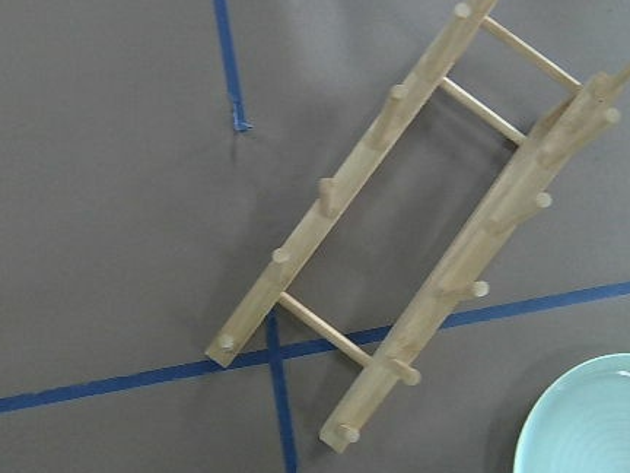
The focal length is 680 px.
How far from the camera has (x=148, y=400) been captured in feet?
1.582

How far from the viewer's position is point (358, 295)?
511 mm

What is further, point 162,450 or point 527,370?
point 527,370

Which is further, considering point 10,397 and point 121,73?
point 121,73

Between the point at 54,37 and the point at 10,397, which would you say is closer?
the point at 10,397

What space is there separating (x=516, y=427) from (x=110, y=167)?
36.2 centimetres

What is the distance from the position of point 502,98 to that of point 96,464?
0.417m

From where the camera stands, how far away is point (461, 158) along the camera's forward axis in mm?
543

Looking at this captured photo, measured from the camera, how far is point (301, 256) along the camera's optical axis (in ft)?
1.565

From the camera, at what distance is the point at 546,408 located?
1.639 ft

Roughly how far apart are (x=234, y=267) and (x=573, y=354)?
0.269 m

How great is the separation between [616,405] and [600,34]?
1.018 feet

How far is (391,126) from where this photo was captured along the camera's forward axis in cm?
46.8

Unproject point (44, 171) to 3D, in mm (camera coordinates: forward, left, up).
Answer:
(509, 201, 48)

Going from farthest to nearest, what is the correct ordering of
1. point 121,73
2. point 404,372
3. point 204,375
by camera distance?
point 121,73 → point 204,375 → point 404,372

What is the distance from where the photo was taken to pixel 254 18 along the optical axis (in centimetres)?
55.1

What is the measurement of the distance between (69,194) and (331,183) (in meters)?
0.198

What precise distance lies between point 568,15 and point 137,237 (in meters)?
0.405

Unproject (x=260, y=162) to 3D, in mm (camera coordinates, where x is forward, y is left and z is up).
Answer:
(526, 42, 57)

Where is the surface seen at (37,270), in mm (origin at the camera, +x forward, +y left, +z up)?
(493, 200, -25)

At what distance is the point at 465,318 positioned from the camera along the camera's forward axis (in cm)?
51.7

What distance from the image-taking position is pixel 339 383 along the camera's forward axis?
49.7 centimetres

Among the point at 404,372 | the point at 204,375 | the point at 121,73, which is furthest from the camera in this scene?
the point at 121,73
